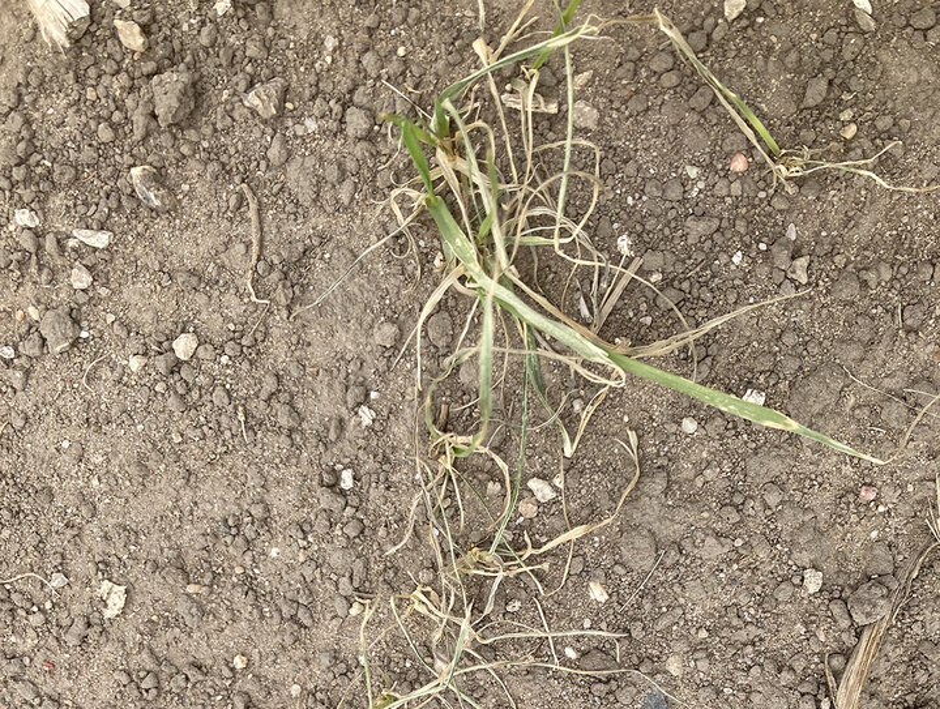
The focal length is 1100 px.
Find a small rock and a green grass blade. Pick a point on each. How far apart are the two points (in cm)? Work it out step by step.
Small rock: at (172, 97), depth ≈ 42.2 cm
Green grass blade: at (607, 350), depth ≈ 40.2 cm
Difference across the image ≈ 19.1 cm
Depth difference = 42.2 - 40.2 = 2.0 cm
Total distance = √(difference across the image² + depth difference²) = √(19.1² + 2.0²) = 19.2 cm
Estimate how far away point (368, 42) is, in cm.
42.3
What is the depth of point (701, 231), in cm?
42.2
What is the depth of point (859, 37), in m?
0.411
